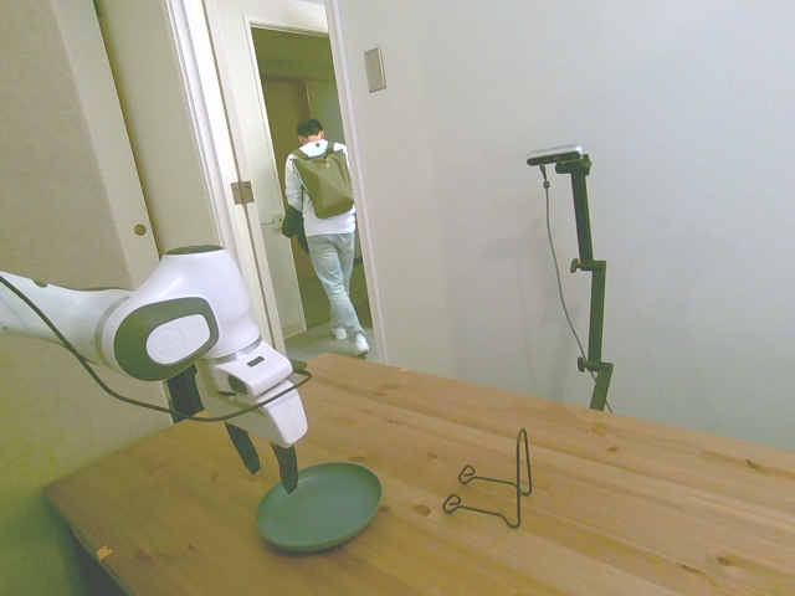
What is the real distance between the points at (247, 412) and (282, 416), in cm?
7.2
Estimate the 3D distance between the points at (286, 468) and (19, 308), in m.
0.359
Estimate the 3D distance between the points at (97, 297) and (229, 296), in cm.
15.2
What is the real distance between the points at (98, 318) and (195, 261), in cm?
11.9
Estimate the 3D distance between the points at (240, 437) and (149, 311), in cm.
27.3
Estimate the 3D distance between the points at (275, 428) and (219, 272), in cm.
20.2
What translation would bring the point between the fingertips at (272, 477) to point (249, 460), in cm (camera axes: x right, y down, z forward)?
-3.9, -2.0, 1.4
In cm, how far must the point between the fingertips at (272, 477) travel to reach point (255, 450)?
5.0
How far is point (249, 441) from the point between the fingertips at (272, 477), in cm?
6.3
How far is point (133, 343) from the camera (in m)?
0.496
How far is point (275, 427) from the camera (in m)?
0.596
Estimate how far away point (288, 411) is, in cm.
59.3
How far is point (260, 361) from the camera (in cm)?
59.9
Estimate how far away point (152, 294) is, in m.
0.525
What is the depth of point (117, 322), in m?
0.504
